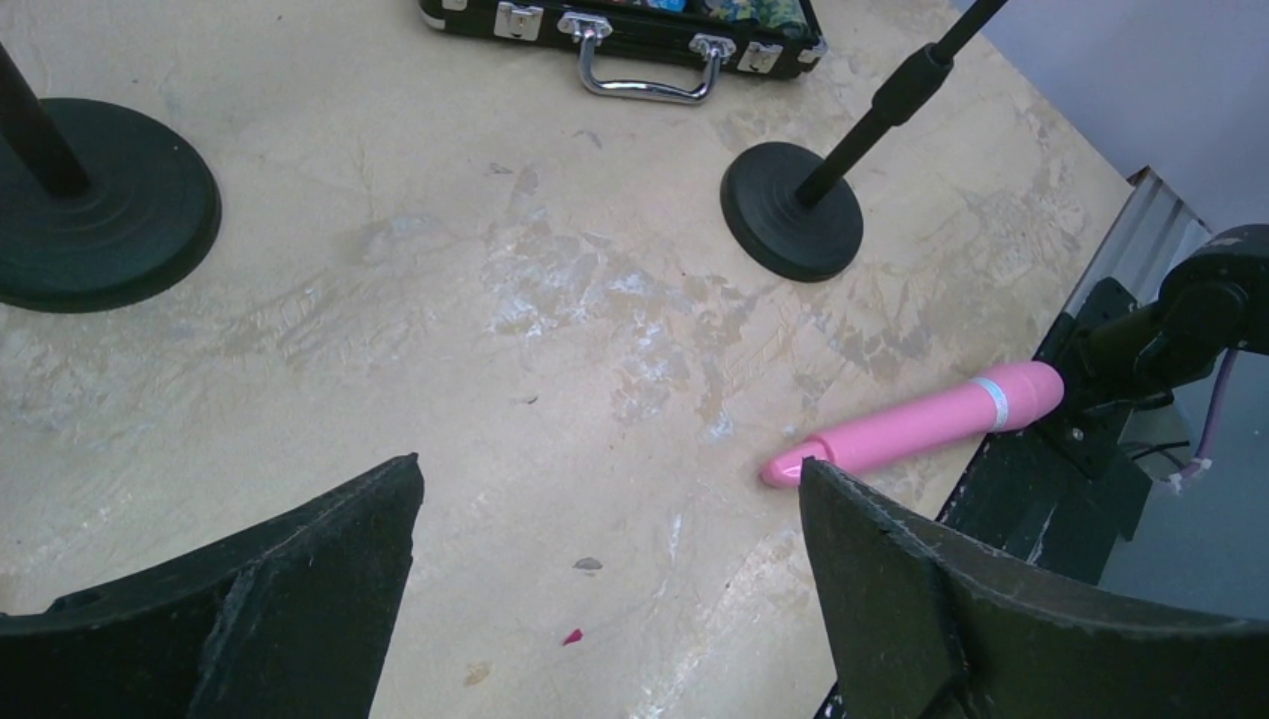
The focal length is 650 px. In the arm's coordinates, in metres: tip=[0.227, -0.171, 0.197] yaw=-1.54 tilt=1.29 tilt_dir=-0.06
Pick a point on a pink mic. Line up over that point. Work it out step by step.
Pink mic: at (1010, 396)
Going straight down, the gripper lands at: (500, 571)
Gap right in the picture: about 0.311 m
Gap up in the picture: about 0.116 m
Picture right, in the arm's axes = (cos(yaw), sin(yaw)) = (cos(-1.54), sin(-1.54)) = (0.031, -1.000)
Picture up, in the arm's axes = (-sin(yaw), cos(yaw)) = (1.000, 0.031)
Move = gap right * picture right + gap up * picture up = 0.311 * (0.031, -1.000) + 0.116 * (1.000, 0.031) = (0.126, -0.307) m
Goal = tip + move = (0.227, -0.171) + (0.126, -0.307) = (0.353, -0.478) m
Length of the move = sqrt(0.126^2 + (-0.307)^2) = 0.332 m
Lined up before moving (within 0.02 m)? 0.332 >= 0.02, so no
